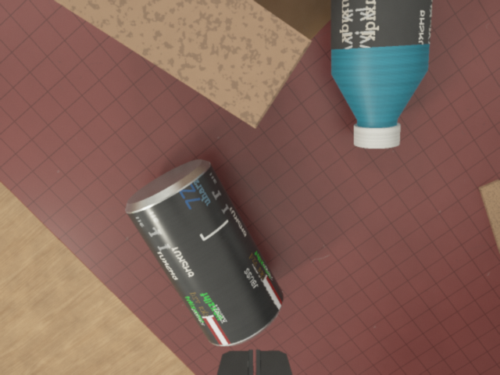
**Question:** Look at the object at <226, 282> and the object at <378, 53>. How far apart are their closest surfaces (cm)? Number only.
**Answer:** 9

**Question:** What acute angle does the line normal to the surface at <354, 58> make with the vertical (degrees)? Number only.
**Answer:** 44

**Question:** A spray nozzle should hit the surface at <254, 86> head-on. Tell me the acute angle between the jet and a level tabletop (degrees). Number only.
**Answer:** 90

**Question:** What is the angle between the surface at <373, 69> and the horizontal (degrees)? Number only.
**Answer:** 22

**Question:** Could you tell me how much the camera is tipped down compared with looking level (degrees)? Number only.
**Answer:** 73

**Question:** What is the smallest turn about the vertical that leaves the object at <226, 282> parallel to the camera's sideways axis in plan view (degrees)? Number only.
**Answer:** 63

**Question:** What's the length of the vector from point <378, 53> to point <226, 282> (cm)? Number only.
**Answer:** 17

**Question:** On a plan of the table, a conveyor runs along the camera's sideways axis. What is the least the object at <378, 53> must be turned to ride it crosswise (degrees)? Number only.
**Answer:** 0

